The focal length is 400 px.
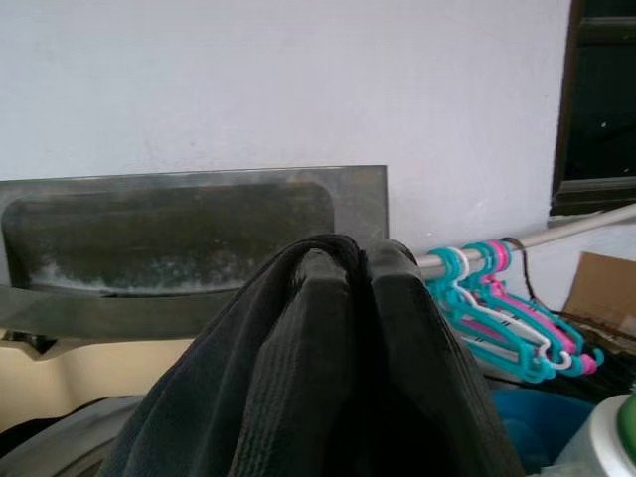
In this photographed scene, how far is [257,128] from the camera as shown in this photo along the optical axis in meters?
0.565

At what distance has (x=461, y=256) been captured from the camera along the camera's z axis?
1.720ft

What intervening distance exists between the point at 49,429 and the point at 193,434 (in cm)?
49.8

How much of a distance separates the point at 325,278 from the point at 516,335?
482 mm

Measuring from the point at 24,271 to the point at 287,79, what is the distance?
0.400m

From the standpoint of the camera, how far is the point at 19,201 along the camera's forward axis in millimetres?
458

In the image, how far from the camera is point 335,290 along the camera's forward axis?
0.235 feet

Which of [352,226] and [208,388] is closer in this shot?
[208,388]

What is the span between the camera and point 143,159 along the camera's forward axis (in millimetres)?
544

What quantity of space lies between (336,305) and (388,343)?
0.011 metres

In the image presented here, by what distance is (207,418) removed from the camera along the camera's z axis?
68mm

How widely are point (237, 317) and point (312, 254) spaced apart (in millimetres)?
23

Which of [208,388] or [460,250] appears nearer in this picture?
[208,388]

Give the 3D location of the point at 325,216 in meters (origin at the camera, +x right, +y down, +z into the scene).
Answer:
(0.007, -0.020, 0.465)

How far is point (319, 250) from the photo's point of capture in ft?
0.324

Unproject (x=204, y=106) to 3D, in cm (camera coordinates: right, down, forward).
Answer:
(-15.8, -17.3, 55.3)

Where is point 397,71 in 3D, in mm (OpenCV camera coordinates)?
(111, -232, 576)

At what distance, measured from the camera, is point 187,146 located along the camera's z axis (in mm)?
551

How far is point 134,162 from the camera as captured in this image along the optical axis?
54.3cm

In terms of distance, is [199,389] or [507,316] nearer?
[199,389]

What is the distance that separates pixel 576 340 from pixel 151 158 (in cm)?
60.5
